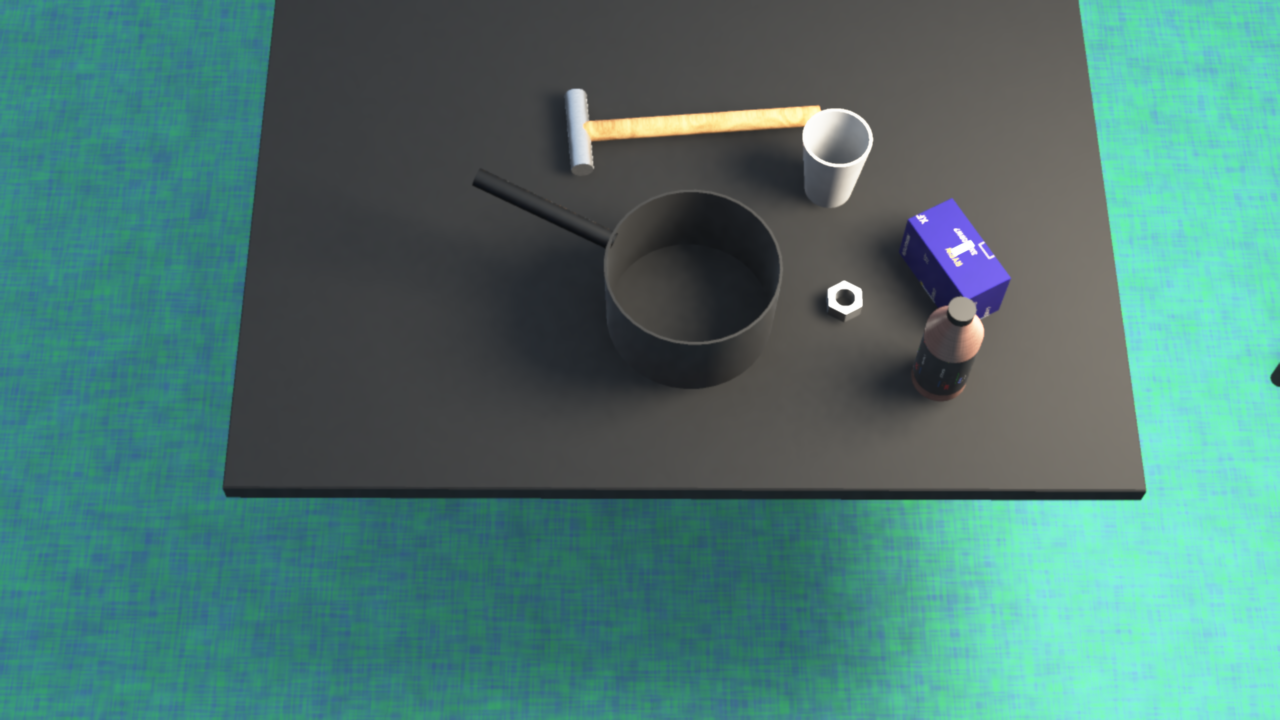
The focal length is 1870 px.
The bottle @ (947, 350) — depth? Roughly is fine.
7 feet.
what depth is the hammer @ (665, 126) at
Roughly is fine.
7 feet.
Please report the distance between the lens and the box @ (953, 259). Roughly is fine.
7 feet.
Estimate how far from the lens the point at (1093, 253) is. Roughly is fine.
7 feet.
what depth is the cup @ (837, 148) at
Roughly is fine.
7 feet.
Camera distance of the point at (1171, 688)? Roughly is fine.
9 feet.
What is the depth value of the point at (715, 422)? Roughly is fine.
7 feet.
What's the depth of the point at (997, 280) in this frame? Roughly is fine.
7 feet.
